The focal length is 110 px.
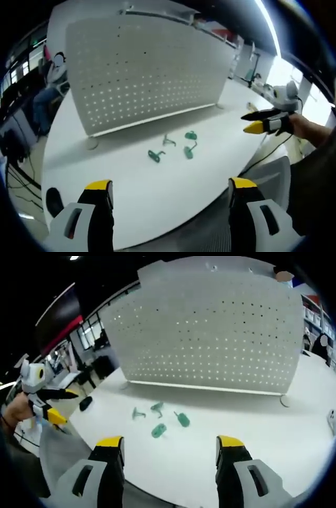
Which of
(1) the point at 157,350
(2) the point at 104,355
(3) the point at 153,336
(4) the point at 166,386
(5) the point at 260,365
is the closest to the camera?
(5) the point at 260,365

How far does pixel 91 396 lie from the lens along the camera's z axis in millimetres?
483

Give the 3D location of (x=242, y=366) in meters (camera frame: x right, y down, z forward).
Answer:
(0.213, -0.056, 0.272)

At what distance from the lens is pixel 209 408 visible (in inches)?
12.29

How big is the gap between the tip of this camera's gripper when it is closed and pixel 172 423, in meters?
0.179

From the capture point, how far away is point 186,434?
0.865ft

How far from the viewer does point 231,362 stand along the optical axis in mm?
281

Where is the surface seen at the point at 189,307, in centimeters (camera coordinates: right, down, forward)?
(4.9, -19.9, 23.0)

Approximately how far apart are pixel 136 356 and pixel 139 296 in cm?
22.8

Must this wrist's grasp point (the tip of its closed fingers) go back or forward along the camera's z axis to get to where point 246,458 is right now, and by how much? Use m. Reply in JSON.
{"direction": "back", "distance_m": 0.077}

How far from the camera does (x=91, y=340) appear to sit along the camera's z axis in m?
4.142

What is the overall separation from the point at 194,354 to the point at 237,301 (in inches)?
7.92

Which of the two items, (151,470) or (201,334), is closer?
(151,470)

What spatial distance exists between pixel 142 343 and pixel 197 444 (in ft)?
1.142

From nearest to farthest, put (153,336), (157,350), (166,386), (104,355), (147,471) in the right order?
(147,471)
(153,336)
(157,350)
(166,386)
(104,355)

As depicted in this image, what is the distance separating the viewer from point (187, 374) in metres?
0.372

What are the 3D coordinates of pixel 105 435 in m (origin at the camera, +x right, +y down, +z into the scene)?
(-0.217, 0.166, 0.300)

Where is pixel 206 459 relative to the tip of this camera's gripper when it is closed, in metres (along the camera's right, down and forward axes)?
(0.069, 0.108, 0.071)

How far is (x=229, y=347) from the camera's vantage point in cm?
25.6

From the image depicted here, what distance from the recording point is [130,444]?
10.43 inches

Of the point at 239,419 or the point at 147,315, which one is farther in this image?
the point at 147,315

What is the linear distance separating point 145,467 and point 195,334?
1.191 feet

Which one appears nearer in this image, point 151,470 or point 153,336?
point 151,470

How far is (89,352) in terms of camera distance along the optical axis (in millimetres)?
3868

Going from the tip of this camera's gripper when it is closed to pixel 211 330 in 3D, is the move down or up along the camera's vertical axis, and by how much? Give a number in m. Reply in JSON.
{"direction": "up", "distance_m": 0.198}

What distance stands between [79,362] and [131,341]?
727mm

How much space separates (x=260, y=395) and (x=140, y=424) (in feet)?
1.343
